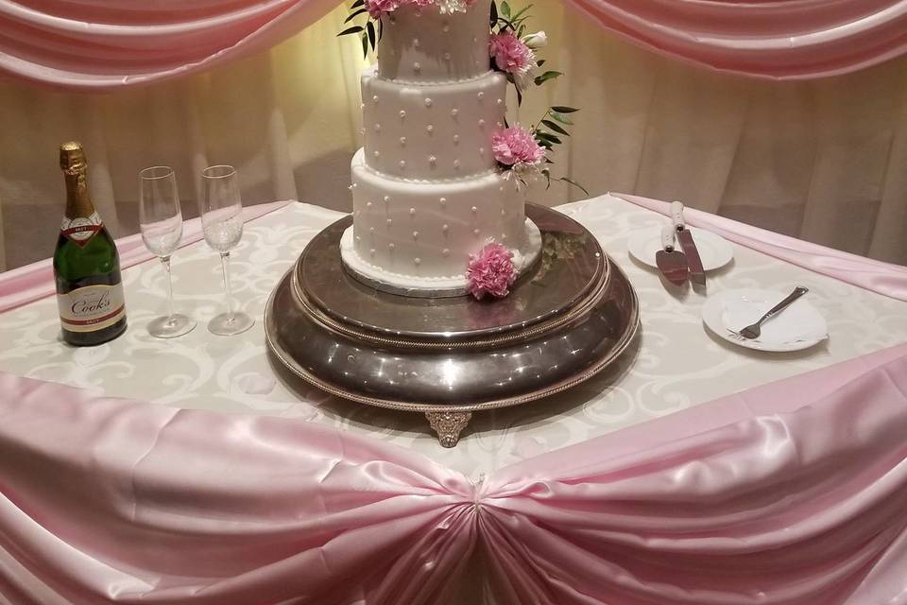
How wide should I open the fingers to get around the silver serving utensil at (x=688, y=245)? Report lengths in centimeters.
2.5 cm
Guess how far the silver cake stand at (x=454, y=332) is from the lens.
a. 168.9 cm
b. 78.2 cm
a
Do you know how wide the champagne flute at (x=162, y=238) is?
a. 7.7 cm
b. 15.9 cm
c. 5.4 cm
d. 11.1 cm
c
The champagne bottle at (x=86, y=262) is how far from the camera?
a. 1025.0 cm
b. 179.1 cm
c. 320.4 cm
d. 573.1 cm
b
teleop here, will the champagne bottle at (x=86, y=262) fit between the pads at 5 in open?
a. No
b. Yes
b
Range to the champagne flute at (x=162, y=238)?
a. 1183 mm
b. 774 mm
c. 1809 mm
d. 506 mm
c
